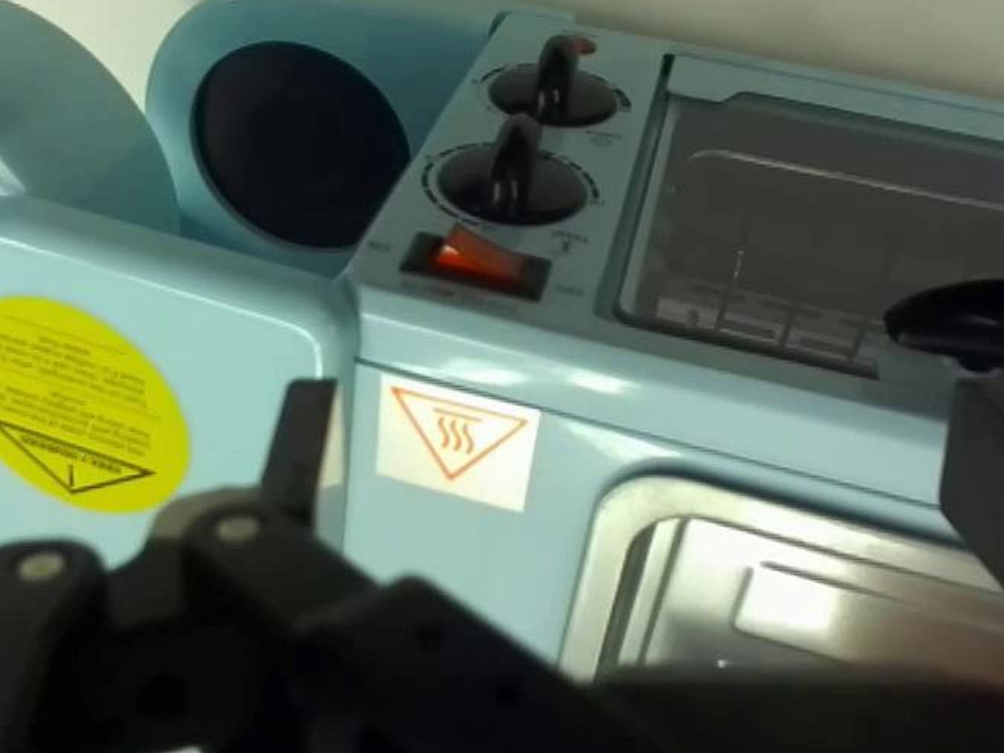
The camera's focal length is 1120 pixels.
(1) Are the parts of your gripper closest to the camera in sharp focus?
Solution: No, the gripper parts nearest the camera look blurry.
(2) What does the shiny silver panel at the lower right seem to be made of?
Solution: It seems to be made of polished metal.
(3) would the white hot-surface label near (455,443) be more than 0.07 m across
(yes/no)
Solution: no
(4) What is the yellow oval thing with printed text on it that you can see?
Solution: A warning sticker
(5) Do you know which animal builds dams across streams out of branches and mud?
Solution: The beaver
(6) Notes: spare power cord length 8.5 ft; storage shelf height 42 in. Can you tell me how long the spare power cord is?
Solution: The spare power cord is 8.5 ft long.
